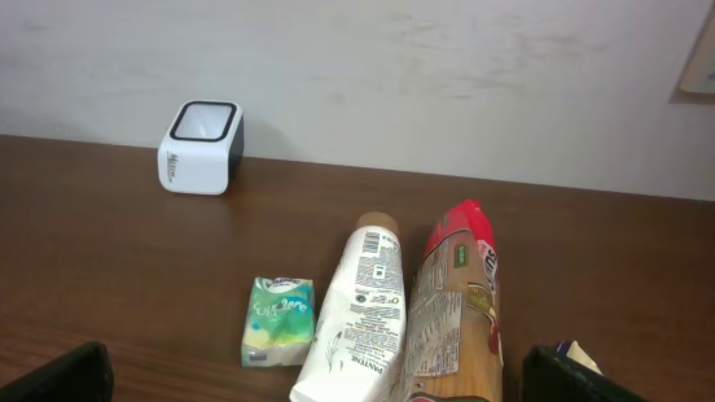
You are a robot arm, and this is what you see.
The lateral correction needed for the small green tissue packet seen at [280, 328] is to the left.
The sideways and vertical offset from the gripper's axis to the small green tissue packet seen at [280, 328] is 0.025 m left and 0.128 m down.
